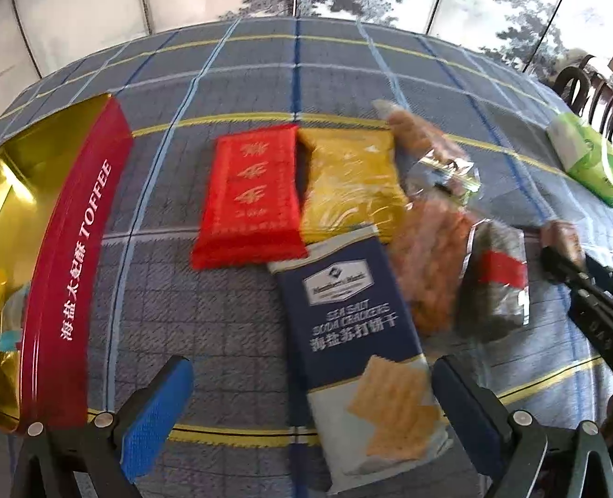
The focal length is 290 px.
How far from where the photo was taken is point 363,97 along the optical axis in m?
0.244

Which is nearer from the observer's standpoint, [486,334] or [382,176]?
[486,334]

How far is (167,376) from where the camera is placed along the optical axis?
3.24 inches

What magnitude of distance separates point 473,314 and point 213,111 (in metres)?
0.245

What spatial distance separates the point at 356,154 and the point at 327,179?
0.027m

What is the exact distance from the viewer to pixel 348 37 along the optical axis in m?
0.337

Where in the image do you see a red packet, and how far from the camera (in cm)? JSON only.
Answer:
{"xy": [250, 192], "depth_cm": 15.9}

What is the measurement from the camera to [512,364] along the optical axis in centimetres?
13.2

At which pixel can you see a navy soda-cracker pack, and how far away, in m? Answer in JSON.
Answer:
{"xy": [361, 350], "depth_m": 0.113}

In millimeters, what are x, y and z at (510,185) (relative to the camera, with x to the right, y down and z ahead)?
(182, -62, 206)

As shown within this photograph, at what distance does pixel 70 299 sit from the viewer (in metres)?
0.114

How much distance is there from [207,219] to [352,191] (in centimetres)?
8.4

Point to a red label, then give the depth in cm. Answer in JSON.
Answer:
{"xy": [496, 276], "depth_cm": 12.1}

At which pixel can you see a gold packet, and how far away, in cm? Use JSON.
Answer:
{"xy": [352, 183], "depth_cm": 16.7}

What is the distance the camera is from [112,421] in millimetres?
57

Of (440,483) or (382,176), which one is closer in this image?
(440,483)

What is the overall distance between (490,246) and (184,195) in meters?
0.187

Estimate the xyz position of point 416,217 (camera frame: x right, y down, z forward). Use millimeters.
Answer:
(60, -18, 148)

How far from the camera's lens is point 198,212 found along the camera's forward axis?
16.8cm

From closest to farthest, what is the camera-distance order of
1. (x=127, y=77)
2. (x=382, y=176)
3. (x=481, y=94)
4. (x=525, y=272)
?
(x=525, y=272)
(x=382, y=176)
(x=127, y=77)
(x=481, y=94)

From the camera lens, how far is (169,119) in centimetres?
21.6
